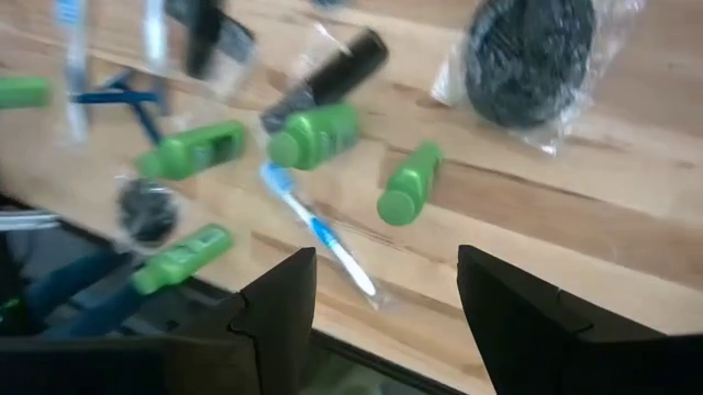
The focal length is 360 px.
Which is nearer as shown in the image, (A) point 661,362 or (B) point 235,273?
(A) point 661,362

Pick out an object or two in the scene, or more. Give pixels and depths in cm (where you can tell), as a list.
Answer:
- green bottle (409,185): 20.4 cm
- toothbrush (320,232): 33.4 cm
- wrapped mesh puff (533,59)

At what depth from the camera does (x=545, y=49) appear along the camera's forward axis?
0.740 ft

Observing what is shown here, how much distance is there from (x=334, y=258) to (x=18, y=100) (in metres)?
0.390

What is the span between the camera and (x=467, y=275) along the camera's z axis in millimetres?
96

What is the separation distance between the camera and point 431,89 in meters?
0.266

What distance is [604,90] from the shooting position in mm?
231

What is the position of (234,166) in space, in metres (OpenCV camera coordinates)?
(-0.122, -0.031, 0.353)

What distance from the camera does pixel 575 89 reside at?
0.230m

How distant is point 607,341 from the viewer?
0.172 feet

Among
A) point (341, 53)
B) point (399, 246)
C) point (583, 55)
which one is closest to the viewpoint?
point (583, 55)

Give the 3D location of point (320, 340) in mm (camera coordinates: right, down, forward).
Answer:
(-42, 161, 397)

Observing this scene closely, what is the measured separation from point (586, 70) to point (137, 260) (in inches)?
19.92

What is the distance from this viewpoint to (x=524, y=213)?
0.906 ft

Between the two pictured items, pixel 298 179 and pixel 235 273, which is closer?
pixel 298 179

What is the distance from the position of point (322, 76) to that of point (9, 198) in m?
0.535

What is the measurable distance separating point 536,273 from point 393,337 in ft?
0.506

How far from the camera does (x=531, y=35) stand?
8.86 inches
